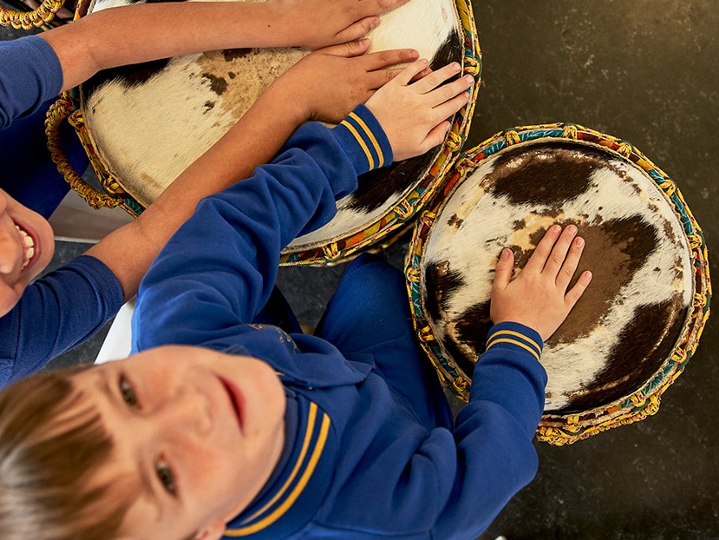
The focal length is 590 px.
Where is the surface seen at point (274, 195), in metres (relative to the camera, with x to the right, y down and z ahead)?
(-0.11, -0.10, 0.79)

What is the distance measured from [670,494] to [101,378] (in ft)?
4.40

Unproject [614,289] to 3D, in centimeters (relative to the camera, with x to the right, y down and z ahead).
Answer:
(39, 3, 88)

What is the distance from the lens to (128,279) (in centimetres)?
89

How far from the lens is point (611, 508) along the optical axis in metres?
1.40

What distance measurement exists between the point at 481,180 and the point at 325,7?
345 millimetres

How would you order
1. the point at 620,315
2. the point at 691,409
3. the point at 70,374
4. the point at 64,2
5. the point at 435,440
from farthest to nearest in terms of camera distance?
1. the point at 691,409
2. the point at 64,2
3. the point at 620,315
4. the point at 435,440
5. the point at 70,374

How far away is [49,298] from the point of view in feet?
2.73

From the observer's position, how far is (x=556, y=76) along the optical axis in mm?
1395

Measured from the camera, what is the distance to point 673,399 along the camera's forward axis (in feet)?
4.52

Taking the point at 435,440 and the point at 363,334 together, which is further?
the point at 363,334

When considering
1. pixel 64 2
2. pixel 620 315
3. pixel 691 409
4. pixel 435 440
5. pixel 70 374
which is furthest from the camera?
pixel 691 409

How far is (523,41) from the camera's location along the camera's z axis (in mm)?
1406

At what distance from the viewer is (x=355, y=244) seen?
96cm

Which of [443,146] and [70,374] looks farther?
[443,146]

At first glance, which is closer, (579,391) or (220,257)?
(220,257)

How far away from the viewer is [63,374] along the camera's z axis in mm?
622

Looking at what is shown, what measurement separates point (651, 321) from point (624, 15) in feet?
2.87

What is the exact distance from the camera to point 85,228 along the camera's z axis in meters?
1.27

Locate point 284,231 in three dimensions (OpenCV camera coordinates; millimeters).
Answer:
(-102, -53, 807)

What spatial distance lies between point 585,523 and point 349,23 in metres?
1.25

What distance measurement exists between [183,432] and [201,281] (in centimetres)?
22

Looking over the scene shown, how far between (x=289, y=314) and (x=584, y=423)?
1.76 ft
